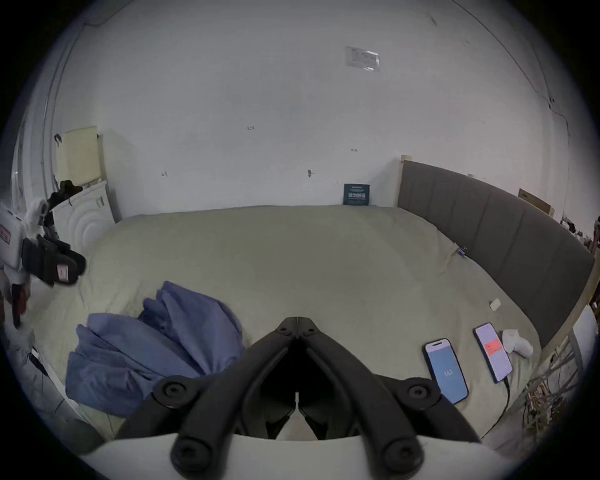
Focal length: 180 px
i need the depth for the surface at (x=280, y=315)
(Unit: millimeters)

361 mm.

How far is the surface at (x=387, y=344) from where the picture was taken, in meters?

0.287 m.

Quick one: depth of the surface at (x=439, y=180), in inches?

25.1 in.

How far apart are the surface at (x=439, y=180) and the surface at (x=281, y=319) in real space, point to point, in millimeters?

875 mm.

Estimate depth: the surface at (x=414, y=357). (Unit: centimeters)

25.0 cm.

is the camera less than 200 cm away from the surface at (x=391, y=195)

Yep.

